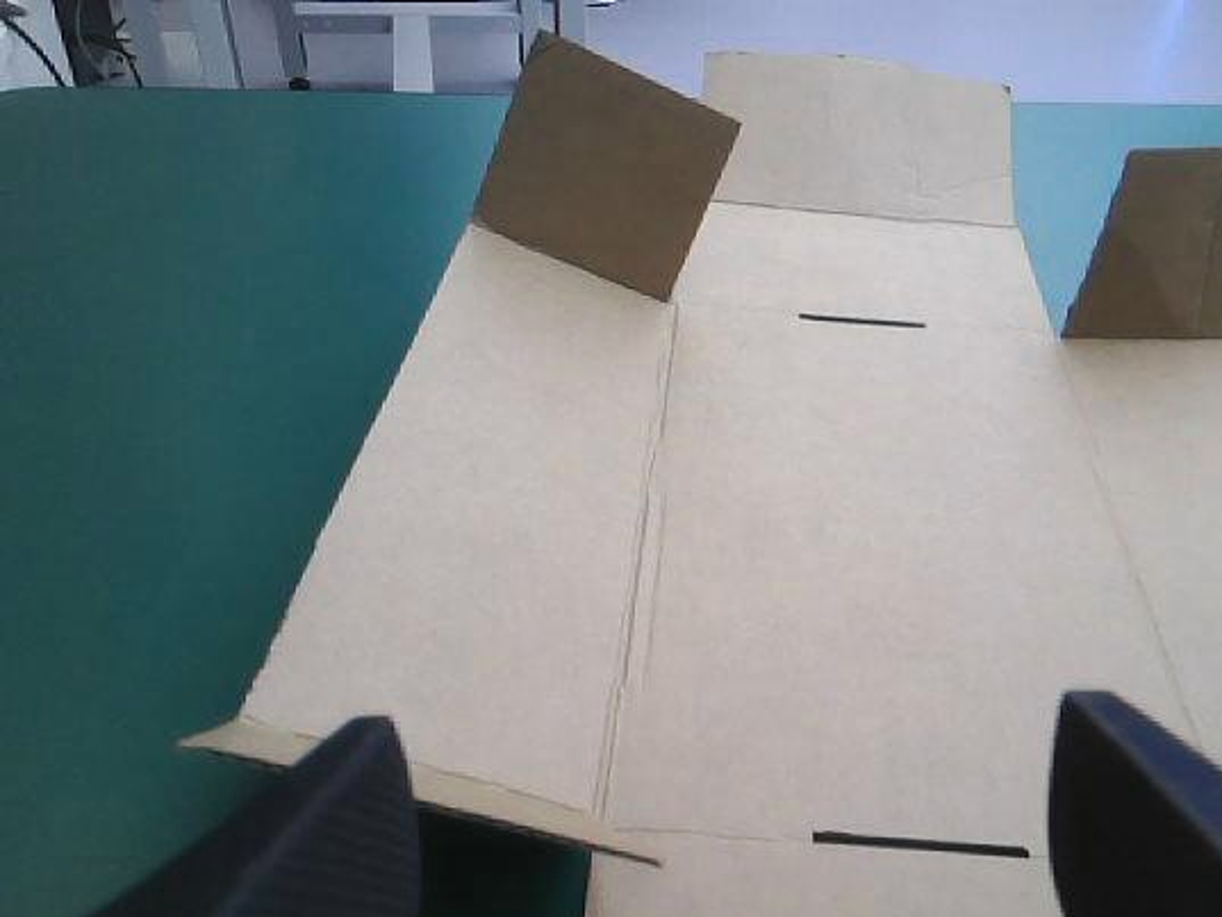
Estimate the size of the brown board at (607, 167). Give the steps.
Actual size ≈ 9.6 cm
Opposite edges: (503, 126), (704, 206)
Apparent size = sqrt((704 - 503)^2 + (206 - 126)^2) = 216 px
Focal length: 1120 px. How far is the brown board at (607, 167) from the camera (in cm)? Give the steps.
Distance from the camera = focal length * actual size / apparent size = 1120 * 9.6 / 216 = 49.8 cm
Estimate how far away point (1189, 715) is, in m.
0.361
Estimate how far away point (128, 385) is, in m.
0.446
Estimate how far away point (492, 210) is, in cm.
52.4
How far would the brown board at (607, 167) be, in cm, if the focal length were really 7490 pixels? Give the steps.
Distance from the camera = focal length * actual size / apparent size = 7490 * 9.6 / 216 = 332.9 cm
